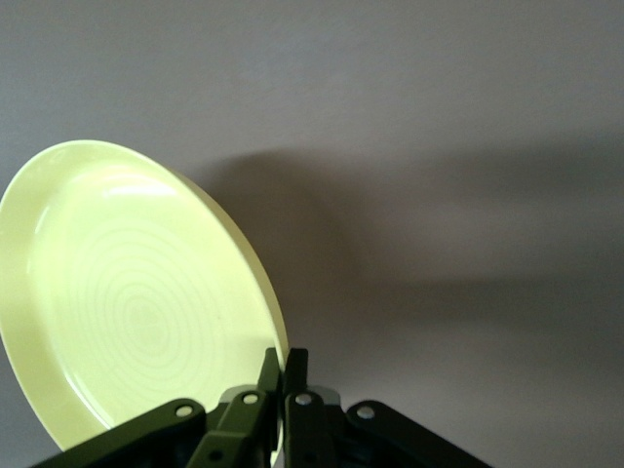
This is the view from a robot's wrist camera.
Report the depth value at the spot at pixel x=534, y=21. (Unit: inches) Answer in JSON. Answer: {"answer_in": 7.7}
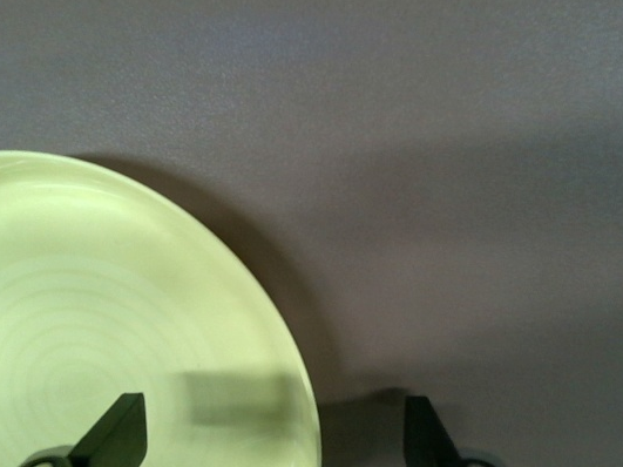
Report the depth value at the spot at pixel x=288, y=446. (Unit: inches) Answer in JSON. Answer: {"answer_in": 5.9}
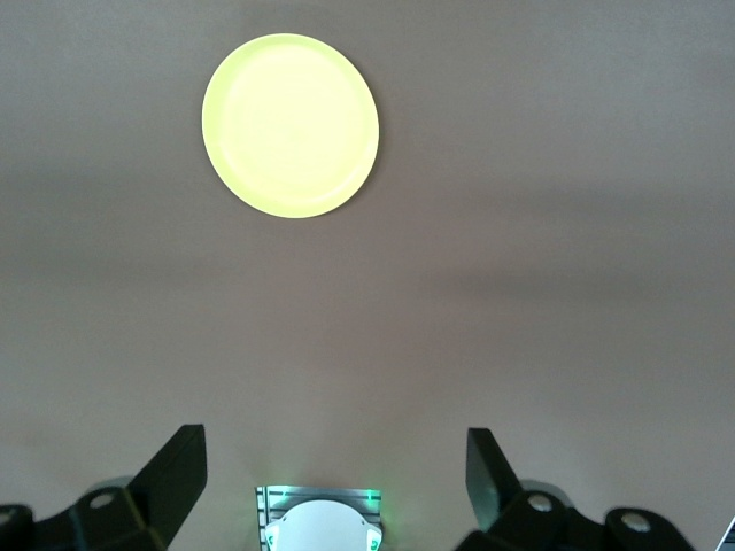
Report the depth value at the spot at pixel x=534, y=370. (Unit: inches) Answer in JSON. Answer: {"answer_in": 23.5}
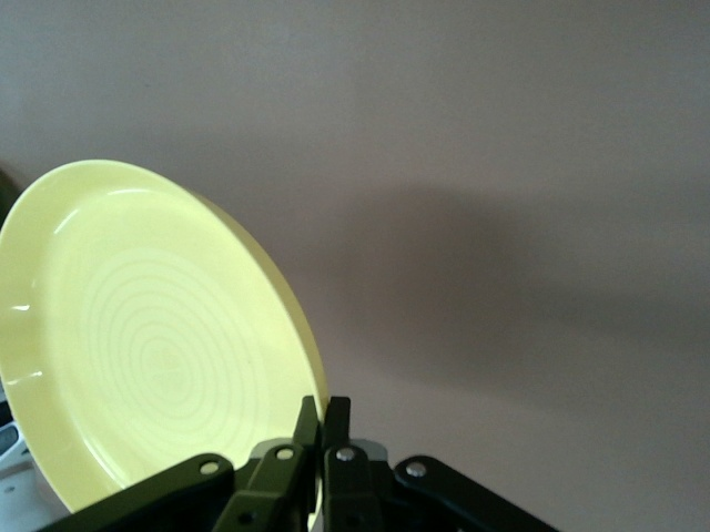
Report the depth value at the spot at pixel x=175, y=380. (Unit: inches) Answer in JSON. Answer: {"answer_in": 7.9}
